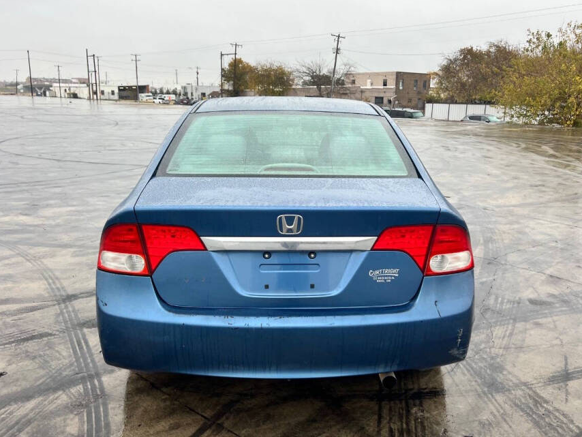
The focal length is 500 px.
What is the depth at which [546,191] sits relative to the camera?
880 centimetres

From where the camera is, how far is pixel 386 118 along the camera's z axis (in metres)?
3.44

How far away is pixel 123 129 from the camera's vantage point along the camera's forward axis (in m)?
22.2

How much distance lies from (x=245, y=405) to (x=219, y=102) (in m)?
2.06

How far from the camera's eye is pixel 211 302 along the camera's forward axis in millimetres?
2210

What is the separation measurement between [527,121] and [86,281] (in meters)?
31.4

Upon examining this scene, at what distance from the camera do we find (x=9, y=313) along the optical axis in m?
3.77

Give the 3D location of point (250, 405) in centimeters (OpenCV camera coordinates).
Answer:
(-21, 99, 269)

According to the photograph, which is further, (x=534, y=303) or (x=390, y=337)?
(x=534, y=303)

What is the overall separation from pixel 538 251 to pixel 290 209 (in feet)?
14.0

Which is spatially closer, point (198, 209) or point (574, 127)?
point (198, 209)

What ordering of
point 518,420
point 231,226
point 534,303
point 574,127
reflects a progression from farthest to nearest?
point 574,127, point 534,303, point 518,420, point 231,226

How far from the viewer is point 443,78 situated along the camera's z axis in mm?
70810

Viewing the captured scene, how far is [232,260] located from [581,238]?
5311 mm

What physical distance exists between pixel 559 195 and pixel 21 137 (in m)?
16.6

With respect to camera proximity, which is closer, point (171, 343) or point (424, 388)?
point (171, 343)

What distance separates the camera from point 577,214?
282 inches

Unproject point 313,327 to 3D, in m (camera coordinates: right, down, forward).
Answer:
(0.10, 0.47, 2.16)

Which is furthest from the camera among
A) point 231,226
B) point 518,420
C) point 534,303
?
point 534,303

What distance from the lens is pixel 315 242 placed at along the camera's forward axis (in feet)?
7.04

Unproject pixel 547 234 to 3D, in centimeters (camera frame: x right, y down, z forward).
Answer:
(316, 19, 615)

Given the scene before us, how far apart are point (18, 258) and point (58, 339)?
1996 millimetres

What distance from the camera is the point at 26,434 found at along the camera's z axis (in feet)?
8.02
